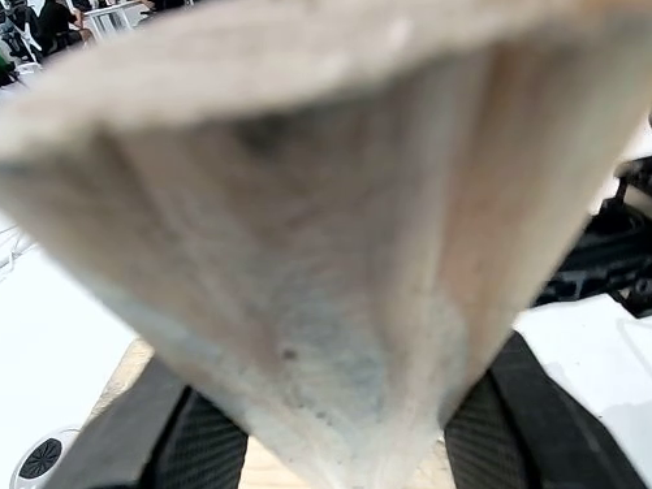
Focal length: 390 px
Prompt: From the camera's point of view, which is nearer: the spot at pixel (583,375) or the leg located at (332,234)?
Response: The leg located at (332,234) is the nearer one.

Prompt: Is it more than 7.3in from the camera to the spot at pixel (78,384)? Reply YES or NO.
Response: YES

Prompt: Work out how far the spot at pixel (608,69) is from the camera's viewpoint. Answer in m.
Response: I'd say 0.038m.

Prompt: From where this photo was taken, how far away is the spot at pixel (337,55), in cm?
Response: Somewhere near 4.0cm.

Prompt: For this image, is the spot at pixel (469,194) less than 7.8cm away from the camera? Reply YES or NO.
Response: YES

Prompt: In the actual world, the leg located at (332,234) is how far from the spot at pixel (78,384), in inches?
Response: Roughly 13.0in in a straight line.

